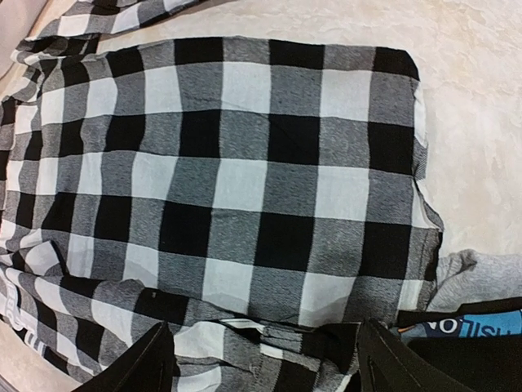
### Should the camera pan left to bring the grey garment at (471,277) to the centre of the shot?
No

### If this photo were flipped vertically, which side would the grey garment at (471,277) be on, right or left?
Right

